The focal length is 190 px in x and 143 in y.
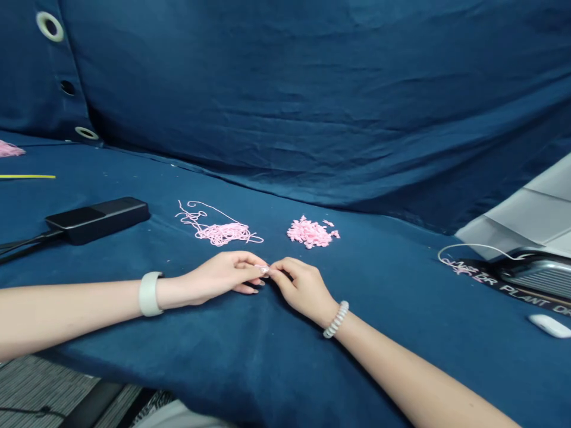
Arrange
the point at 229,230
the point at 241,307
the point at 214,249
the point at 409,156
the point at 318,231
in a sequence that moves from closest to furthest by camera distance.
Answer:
1. the point at 241,307
2. the point at 214,249
3. the point at 229,230
4. the point at 318,231
5. the point at 409,156

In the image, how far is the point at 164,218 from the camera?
1.262ft

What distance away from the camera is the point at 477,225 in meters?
0.67

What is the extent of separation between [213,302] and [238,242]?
0.15 metres

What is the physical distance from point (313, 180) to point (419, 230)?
44.5 cm

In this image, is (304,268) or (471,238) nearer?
(304,268)

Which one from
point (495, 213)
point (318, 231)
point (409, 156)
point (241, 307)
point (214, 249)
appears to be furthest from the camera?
point (495, 213)

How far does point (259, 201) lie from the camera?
0.59 m

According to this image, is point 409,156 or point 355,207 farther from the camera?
point 355,207

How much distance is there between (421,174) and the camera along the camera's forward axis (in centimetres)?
59.6

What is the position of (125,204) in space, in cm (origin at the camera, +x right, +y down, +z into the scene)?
(-29.3, -2.2, 31.7)

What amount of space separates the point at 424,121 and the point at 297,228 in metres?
0.49

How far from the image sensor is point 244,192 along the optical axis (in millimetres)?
627

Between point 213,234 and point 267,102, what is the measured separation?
49.9 centimetres

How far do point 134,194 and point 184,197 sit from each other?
11.5 cm

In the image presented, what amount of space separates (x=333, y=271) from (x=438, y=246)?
456 mm

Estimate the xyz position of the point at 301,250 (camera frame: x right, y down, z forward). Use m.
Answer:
(0.034, 0.106, 0.416)

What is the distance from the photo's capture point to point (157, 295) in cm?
19.1

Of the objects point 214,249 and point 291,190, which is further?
point 291,190

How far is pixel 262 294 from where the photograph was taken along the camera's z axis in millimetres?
280

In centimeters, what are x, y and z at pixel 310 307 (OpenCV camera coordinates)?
(3.1, 16.2, 24.6)

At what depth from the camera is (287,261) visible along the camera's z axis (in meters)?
0.28

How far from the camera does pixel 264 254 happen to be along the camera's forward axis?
0.37 metres
